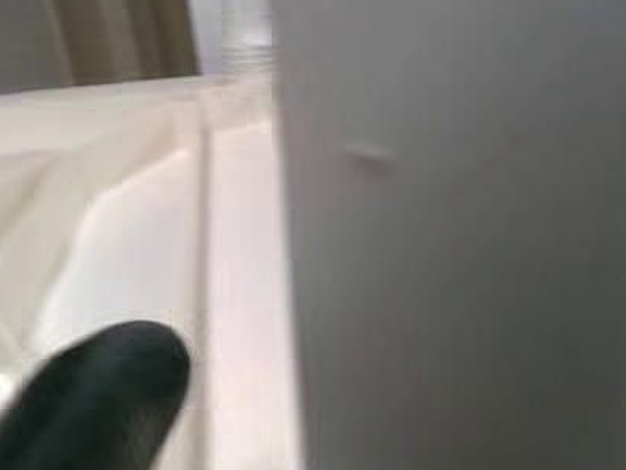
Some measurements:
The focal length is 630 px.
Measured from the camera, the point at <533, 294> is 4.6 centimeters away.
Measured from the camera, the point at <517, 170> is 4.3 centimeters away.
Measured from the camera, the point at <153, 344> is 8.5 centimeters away.
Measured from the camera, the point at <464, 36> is 4.1 centimeters away.
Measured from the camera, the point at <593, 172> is 4.2 centimeters away.
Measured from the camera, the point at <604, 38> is 4.0 centimeters away.
